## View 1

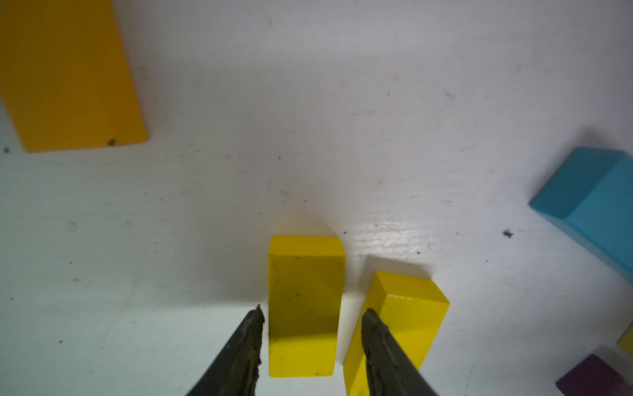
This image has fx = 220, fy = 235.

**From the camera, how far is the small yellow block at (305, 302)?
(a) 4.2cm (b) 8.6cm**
b

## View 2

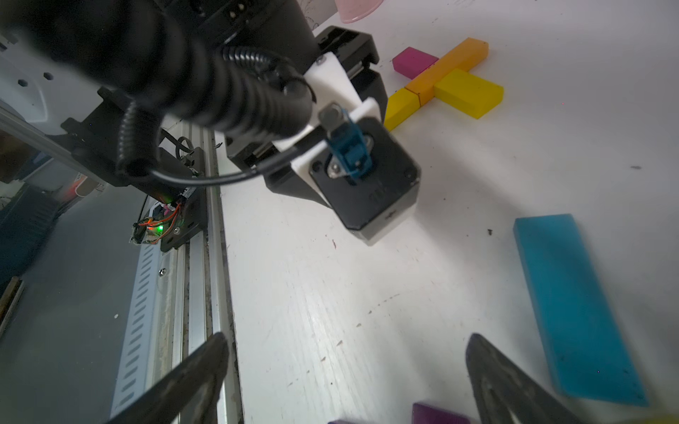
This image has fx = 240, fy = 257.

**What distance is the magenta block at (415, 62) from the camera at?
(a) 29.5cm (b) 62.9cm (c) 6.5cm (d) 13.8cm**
a

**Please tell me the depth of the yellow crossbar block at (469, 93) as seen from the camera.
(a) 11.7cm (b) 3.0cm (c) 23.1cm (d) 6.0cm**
c

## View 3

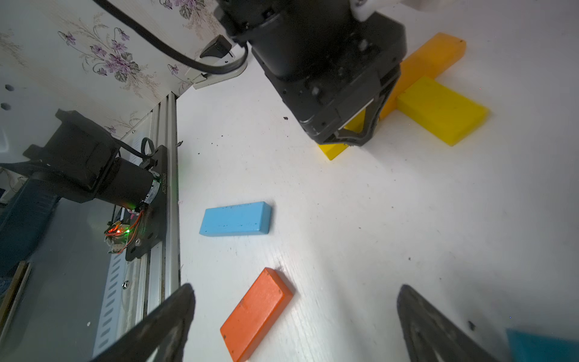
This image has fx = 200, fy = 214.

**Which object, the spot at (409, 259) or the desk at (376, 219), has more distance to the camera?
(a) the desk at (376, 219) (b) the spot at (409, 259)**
a

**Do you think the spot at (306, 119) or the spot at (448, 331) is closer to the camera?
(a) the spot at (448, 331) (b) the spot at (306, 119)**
a

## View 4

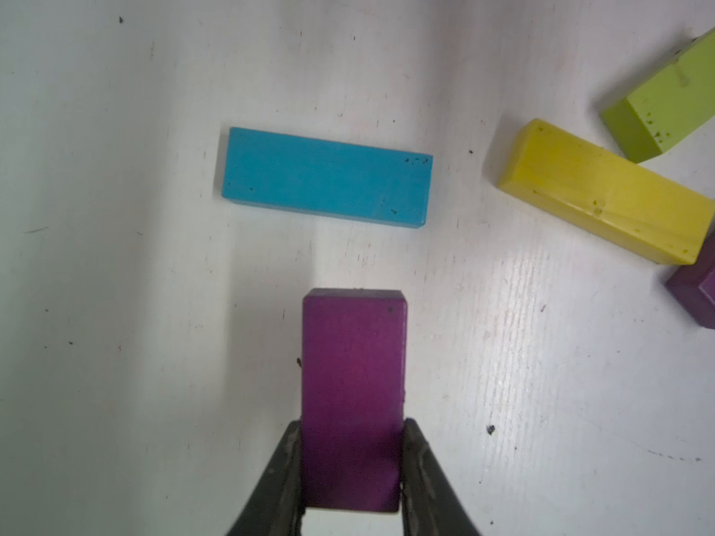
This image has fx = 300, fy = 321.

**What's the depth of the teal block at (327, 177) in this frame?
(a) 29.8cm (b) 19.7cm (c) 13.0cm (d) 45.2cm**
c

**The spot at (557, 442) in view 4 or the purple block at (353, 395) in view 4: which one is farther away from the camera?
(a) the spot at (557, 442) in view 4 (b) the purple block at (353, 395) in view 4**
a

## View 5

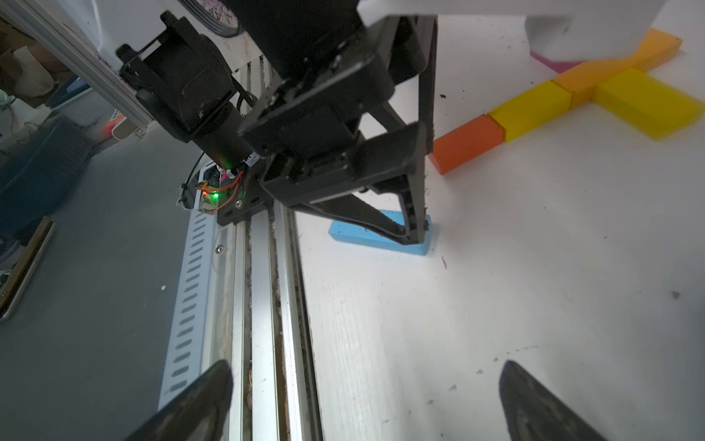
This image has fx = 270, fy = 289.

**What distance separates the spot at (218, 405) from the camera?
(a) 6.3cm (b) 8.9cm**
b

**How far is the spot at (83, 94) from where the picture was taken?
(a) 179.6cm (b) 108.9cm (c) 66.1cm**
c

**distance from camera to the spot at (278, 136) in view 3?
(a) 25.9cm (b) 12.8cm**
a

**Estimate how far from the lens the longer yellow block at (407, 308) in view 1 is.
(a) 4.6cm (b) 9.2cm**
b

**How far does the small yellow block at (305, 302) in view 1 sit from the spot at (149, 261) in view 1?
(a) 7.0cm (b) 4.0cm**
a

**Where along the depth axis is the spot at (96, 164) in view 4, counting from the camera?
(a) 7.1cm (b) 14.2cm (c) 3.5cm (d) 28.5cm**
b

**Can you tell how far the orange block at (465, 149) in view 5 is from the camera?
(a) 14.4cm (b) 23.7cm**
b

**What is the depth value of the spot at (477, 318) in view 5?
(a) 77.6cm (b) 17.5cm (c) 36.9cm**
b

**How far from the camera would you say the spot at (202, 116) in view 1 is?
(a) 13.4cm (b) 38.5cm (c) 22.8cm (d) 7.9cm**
d

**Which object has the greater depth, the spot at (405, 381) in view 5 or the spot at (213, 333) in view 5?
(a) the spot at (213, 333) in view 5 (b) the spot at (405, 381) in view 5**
a

